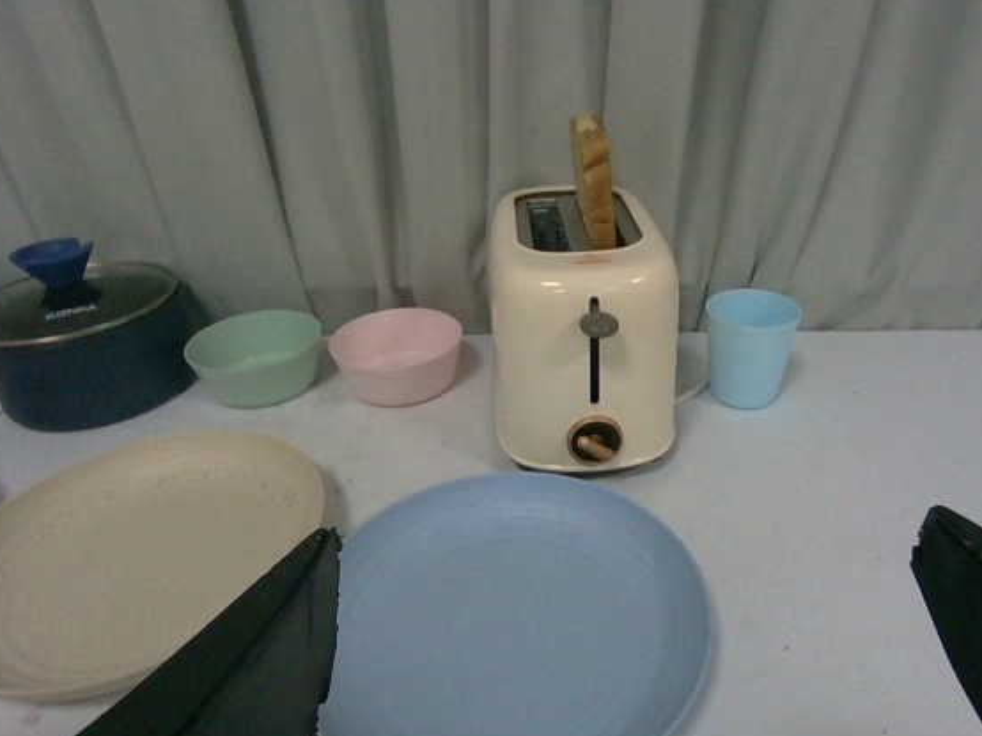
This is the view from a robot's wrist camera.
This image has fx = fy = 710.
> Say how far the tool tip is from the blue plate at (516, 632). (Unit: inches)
12.7 inches
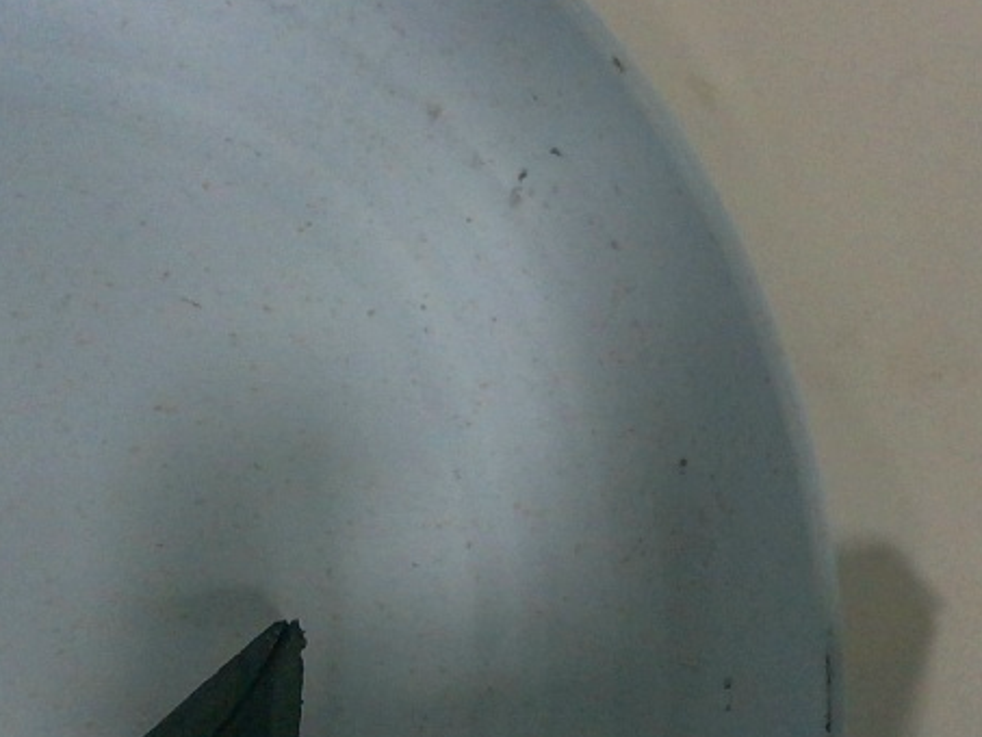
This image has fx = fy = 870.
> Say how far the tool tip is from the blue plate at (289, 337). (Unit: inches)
2.2 inches
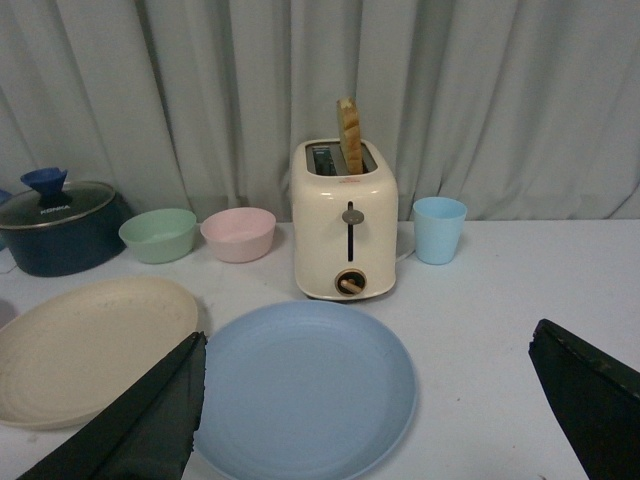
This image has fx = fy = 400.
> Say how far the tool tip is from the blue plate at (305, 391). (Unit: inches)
12.6 inches
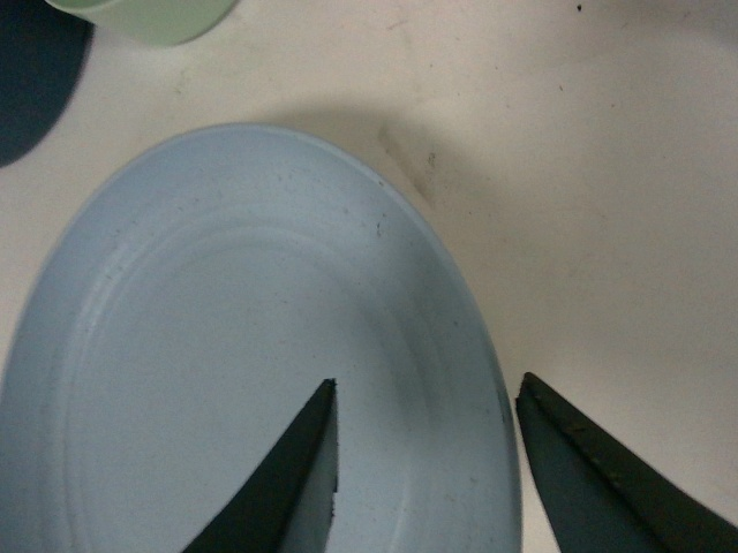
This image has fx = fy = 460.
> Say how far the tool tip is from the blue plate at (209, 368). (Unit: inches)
4.8 inches
